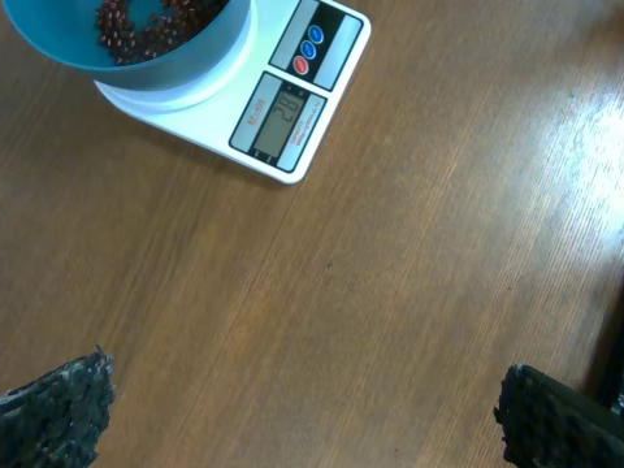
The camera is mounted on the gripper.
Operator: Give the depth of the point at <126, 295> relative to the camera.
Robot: 33.5 cm from the camera.
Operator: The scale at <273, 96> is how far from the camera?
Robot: Depth: 33.2 cm.
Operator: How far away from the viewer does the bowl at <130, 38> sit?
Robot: I'd estimate 32.5 cm.
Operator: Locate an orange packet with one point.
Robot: This photo doesn't show any orange packet.
